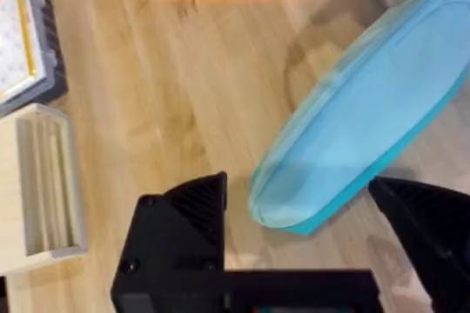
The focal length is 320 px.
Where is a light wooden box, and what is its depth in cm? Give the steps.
Pixel: (30, 233)
Endpoints: (12, 114), (32, 268)
Size in the image = √((32 − 12)² + (268 − 114)²) = 155 px
Real size ≈ 18.6 cm
Distance = focal length × real size ÷ size in the image = 320 × 18.6 ÷ 155 = 38.4 cm
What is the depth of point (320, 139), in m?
0.226
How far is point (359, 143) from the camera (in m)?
0.237
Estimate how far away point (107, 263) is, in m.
0.363
